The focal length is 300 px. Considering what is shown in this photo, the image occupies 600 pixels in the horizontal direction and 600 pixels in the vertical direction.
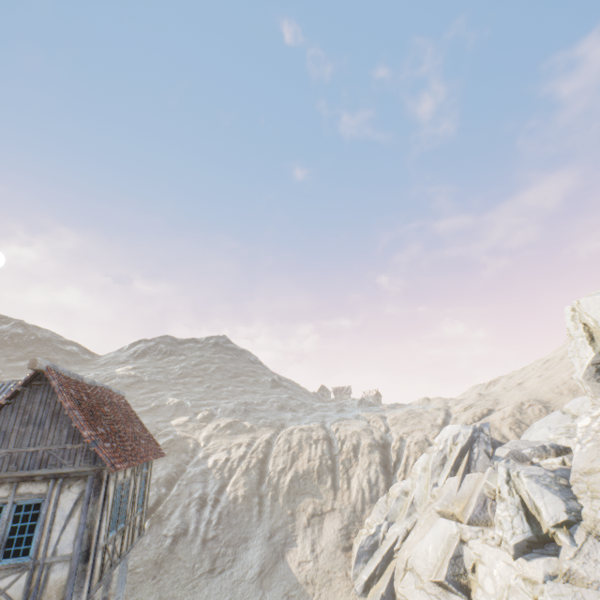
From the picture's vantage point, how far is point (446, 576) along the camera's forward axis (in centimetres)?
1930

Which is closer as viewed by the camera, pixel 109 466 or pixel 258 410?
pixel 109 466

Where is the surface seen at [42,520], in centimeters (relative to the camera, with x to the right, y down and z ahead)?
(-681, 584, 793)

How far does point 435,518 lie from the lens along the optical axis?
23188 mm

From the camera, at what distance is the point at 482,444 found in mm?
25781

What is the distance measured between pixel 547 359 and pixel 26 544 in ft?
249

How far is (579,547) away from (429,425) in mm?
30866

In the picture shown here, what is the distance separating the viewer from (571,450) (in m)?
21.3

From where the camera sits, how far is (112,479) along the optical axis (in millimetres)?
9156

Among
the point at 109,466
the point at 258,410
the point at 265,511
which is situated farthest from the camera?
the point at 258,410

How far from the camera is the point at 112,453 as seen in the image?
883 cm

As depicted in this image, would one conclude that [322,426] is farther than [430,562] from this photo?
Yes

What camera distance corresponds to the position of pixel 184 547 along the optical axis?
27.1 metres

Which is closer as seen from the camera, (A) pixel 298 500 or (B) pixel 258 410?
(A) pixel 298 500

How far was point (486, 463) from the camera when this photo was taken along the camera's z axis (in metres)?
24.3

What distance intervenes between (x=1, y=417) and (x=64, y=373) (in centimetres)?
184

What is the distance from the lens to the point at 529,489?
19094 mm

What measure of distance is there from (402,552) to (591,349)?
2057 cm

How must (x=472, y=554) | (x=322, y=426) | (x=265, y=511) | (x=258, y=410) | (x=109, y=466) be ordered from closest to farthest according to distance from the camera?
1. (x=109, y=466)
2. (x=472, y=554)
3. (x=265, y=511)
4. (x=322, y=426)
5. (x=258, y=410)

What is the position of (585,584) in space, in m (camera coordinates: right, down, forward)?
(13.90, 13.86, 14.61)

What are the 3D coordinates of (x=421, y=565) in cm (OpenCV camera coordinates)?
(854, 1869, 2109)

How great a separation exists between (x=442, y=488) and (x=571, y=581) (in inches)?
421

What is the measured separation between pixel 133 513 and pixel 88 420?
16.3 ft
